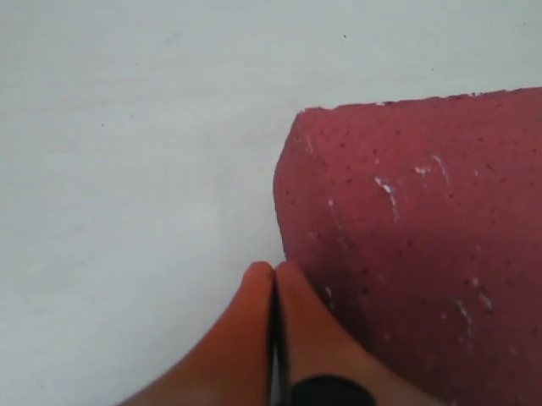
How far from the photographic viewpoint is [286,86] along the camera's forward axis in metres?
0.190

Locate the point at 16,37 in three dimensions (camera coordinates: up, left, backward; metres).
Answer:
(0.061, 0.105, -0.174)

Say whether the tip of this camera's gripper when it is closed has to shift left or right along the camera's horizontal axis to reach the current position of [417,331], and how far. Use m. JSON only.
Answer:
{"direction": "right", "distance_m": 0.033}

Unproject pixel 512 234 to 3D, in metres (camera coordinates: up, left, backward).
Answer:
(-0.013, -0.063, -0.110)

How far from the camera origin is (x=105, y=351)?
0.425ft

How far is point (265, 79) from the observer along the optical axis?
190mm

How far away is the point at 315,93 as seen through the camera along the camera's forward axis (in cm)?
19.2

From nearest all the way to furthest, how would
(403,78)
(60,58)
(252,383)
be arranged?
(252,383) → (60,58) → (403,78)

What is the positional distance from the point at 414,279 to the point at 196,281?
0.244ft

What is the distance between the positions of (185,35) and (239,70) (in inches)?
1.19

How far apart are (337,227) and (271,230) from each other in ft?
0.175

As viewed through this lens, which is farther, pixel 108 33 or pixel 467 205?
pixel 108 33

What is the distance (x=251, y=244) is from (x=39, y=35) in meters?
0.126

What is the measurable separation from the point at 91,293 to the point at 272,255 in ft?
0.203

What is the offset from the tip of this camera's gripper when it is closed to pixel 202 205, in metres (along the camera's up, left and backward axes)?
(0.024, 0.027, -0.037)

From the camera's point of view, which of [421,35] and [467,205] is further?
[421,35]

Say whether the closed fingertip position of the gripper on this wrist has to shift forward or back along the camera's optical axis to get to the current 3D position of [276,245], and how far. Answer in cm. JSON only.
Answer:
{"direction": "forward", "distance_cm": 3.6}

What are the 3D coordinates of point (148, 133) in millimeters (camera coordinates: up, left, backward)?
(20, 48, -166)

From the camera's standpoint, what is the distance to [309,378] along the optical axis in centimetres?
6.4

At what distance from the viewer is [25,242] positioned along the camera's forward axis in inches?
5.49

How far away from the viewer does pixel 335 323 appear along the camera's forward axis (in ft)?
0.273

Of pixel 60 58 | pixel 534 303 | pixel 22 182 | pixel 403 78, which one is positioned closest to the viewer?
pixel 534 303

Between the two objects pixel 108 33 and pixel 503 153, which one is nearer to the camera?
pixel 503 153

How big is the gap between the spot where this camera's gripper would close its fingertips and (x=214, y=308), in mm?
31

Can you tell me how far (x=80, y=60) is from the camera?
0.575 ft

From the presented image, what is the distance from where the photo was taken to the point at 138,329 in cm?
13.4

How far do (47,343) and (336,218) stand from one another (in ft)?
0.313
